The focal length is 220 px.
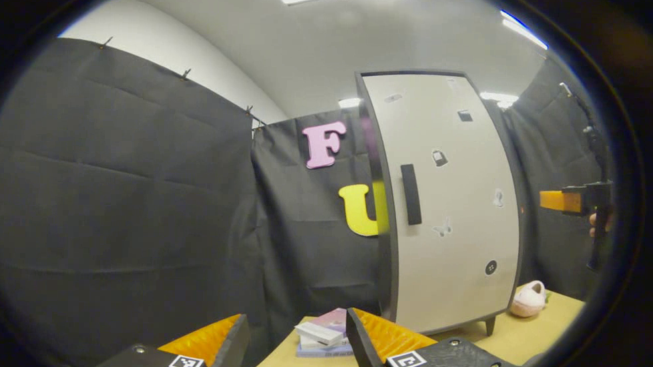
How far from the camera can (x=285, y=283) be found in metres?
1.077

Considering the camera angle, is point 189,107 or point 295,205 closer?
point 189,107

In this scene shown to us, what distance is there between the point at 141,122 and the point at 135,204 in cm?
40.5

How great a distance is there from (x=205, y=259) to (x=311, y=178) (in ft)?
2.696

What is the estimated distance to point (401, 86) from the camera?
589mm

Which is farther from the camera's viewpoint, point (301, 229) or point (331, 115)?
point (331, 115)

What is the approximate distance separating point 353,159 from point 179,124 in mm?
1036

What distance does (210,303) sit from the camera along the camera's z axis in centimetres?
70.6

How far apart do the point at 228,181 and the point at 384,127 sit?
92.7cm

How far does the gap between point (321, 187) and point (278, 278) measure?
2.200 ft

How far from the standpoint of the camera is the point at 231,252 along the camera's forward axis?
3.165 feet

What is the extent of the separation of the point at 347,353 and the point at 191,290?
2.223ft

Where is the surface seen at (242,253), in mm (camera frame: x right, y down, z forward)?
(-445, 426, 1027)

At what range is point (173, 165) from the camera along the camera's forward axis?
758 mm

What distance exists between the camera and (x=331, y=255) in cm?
110.5

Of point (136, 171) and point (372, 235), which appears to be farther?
point (372, 235)

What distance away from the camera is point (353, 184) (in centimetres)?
128.3

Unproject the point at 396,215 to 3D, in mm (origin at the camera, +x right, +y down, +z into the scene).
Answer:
(172, 84, 497)

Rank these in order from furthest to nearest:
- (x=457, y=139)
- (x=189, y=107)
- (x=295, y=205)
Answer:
(x=295, y=205) → (x=189, y=107) → (x=457, y=139)

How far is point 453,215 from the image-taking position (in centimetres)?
47.2

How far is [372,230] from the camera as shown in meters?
1.142

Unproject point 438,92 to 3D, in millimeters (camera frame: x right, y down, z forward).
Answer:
(373, -337, 566)

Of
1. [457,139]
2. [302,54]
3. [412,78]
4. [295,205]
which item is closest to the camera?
[457,139]
